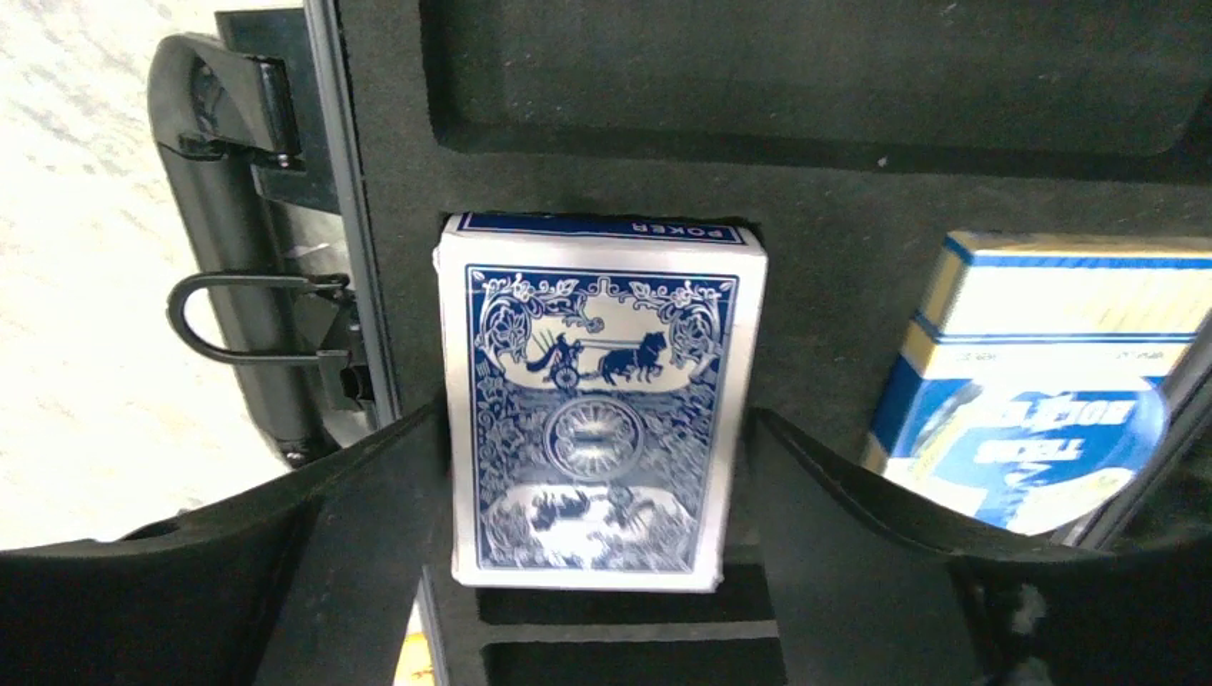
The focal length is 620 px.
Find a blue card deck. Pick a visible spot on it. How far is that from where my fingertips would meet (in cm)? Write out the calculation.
Where the fingertips would meet: pixel (593, 418), depth ≈ 14.9 cm
Blue card deck: pixel (599, 310), depth ≈ 12.1 cm
Ahead = object depth - fingertip depth = 12.1 - 14.9 = -2.8 cm
Right of the fingertips ≈ 0.2 cm
Down from the fingertips ≈ -2.4 cm
Distance = √(ahead² + right² + down²) = √((-2.8)² + 0.2² + (-2.4)²) = 3.7 cm
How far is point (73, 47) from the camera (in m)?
0.148
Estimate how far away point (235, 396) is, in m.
0.208
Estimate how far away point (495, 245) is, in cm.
11.7
